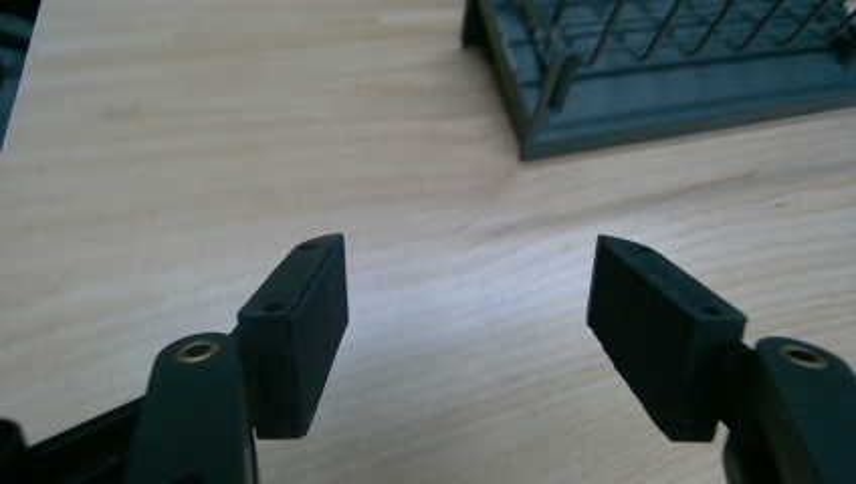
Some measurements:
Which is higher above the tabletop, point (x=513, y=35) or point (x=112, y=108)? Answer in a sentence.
Point (x=513, y=35) is higher.
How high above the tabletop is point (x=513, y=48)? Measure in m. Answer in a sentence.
Its height is 0.03 m.
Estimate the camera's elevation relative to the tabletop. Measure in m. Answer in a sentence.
It's 0.16 m up.
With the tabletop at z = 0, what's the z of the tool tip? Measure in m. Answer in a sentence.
I'd estimate 0.06 m.
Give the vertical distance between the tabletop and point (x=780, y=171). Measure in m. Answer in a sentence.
It's 0.00 m up.
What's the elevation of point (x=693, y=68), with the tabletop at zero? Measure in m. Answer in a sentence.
Its height is 0.02 m.
